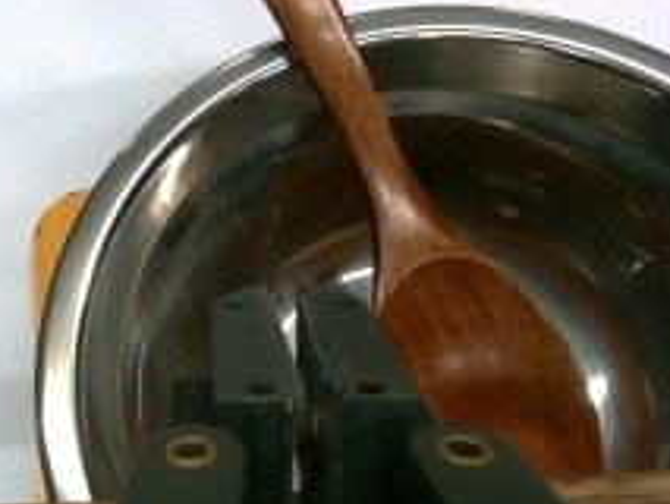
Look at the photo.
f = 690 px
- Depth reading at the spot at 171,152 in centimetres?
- 12.4 cm
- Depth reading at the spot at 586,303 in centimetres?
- 15.1 cm
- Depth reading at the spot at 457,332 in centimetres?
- 13.4 cm
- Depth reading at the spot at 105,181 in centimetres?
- 11.8 cm
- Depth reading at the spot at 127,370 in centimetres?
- 11.7 cm
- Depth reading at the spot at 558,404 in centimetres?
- 14.0 cm
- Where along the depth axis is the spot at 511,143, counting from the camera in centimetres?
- 14.7 cm
